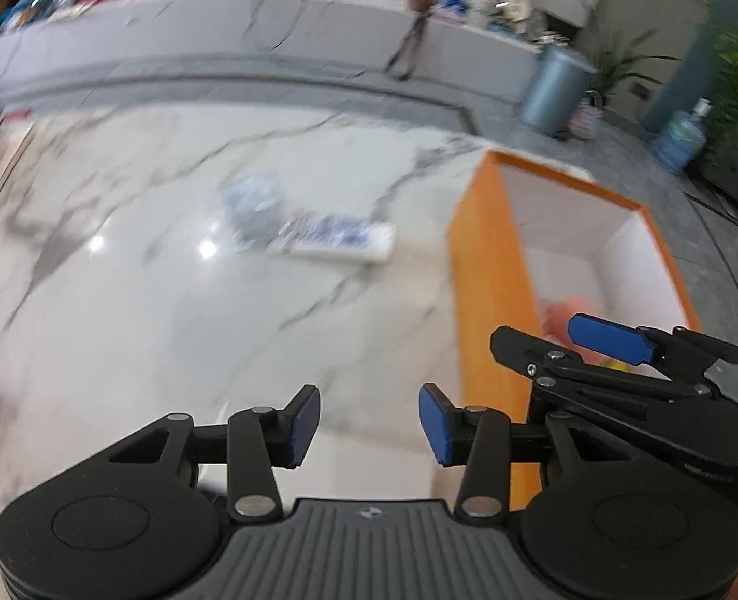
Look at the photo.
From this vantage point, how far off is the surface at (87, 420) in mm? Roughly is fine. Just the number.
233
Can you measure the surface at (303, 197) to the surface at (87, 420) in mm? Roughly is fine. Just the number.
304
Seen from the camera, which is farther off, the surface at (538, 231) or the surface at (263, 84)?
surface at (263, 84)
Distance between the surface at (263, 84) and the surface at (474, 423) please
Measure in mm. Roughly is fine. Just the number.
1510
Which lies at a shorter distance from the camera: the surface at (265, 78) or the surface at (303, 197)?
surface at (303, 197)
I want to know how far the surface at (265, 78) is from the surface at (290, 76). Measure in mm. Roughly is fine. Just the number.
101
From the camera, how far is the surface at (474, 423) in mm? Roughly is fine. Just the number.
104
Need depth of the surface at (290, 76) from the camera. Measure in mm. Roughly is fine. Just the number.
1334
